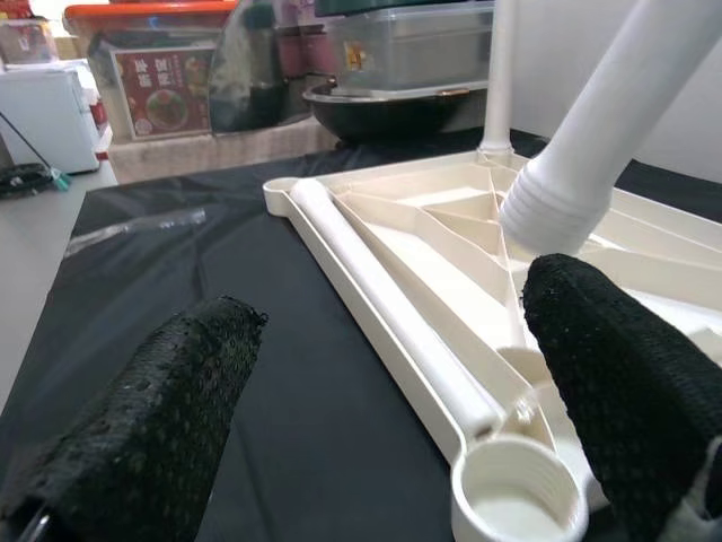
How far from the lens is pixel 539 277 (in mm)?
97

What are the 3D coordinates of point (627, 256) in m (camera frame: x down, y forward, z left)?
(-0.012, 0.385, -0.220)

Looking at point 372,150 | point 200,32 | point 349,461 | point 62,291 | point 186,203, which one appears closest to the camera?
point 349,461

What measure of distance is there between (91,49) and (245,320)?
113.1cm

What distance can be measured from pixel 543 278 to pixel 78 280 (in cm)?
49.7

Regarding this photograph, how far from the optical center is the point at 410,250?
46.0cm

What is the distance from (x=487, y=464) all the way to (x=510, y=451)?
13 millimetres

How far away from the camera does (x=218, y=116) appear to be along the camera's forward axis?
105.0 centimetres

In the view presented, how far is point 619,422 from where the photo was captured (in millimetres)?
70

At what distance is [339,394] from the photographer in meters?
0.305

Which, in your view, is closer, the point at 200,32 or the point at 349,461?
the point at 349,461

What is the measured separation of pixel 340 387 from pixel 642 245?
32.1 cm

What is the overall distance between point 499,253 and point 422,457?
8.99 inches

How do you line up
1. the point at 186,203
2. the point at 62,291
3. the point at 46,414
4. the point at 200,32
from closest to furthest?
the point at 46,414
the point at 62,291
the point at 186,203
the point at 200,32

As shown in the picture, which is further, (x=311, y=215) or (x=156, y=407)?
(x=311, y=215)

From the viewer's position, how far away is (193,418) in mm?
70

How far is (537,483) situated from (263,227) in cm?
43.1

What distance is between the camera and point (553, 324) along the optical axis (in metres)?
0.091

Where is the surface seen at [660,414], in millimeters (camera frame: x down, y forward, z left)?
(20, 62, -40)

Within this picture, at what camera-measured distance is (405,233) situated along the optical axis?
0.499m

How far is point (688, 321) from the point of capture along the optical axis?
0.344m

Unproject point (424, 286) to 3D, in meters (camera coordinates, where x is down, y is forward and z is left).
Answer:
(0.012, 0.351, -0.044)

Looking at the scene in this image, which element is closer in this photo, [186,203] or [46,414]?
[46,414]
